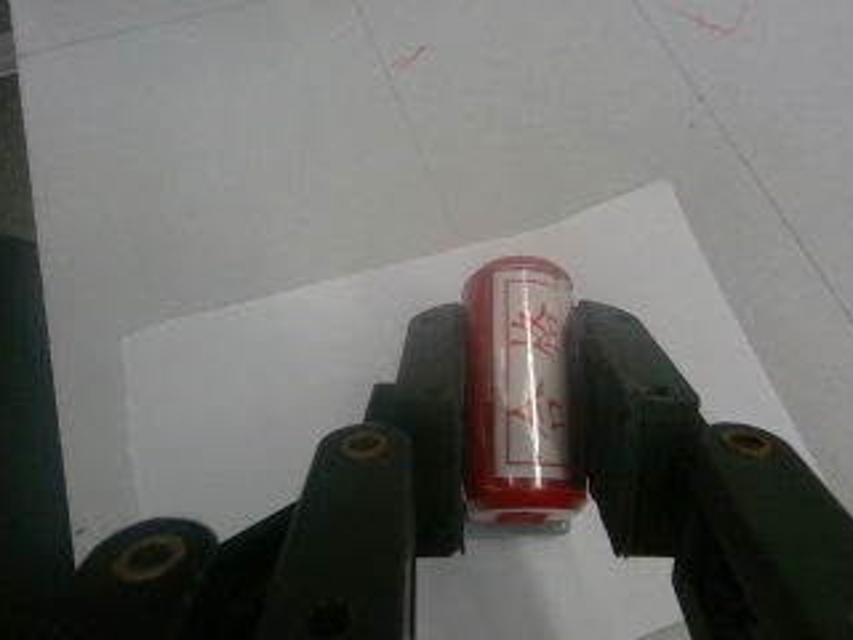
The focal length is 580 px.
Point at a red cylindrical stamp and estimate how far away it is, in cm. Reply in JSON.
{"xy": [526, 484], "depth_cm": 8.5}
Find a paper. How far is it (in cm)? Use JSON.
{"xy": [254, 374], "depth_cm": 14.2}
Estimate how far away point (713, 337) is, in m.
0.149
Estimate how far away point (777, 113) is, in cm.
18.3
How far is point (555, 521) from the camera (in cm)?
9.2
